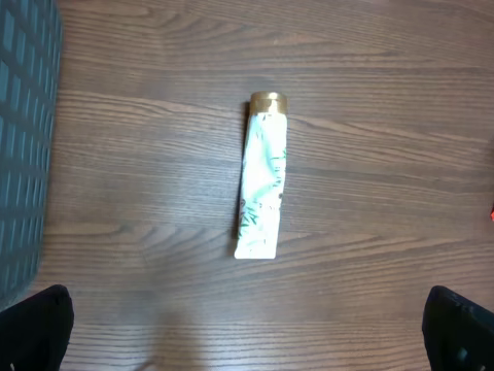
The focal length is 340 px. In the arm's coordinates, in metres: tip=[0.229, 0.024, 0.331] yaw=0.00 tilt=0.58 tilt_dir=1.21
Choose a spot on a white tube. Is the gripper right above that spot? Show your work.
White tube: at (265, 155)
Going straight down, the gripper lands at: (180, 234)
Error right in the image ≈ 0.100 m
Error up in the image ≈ 0.100 m
Image right, in the arm's axes = (cos(yaw), sin(yaw)) = (cos(0.00), sin(0.00)) = (1.000, 0.000)
Image up, in the arm's axes = (-sin(yaw), cos(yaw)) = (0.000, 1.000)
Move = error right × image right + error up × image up = 0.100 × (1.000, 0.000) + 0.100 × (0.000, 1.000) = (0.100, 0.100) m
New position = tip + move = (0.229, 0.024) + (0.100, 0.100) = (0.329, 0.124) m
Length of the move = √(0.100² + 0.100²) = 0.141 m
Lined up (within 0.02 m)? 0.141 ≥ 0.02, so no
